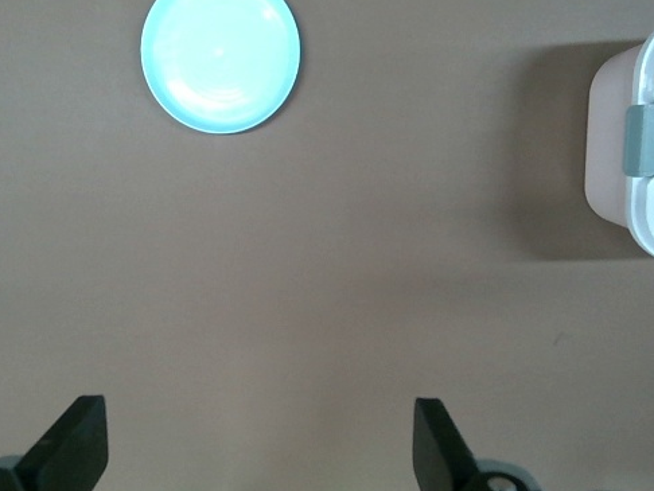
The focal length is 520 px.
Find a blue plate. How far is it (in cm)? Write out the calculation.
Pixel: (221, 36)
Opposite edges: (141, 51), (299, 51)
Size in the image = 299 - 141 = 158 px
Actual size ≈ 18.2 cm
Distance = focal length × actual size / size in the image = 520 × 18.2 / 158 = 59.9 cm
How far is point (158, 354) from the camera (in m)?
0.683
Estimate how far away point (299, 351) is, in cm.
67.5
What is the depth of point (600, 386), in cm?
66.9
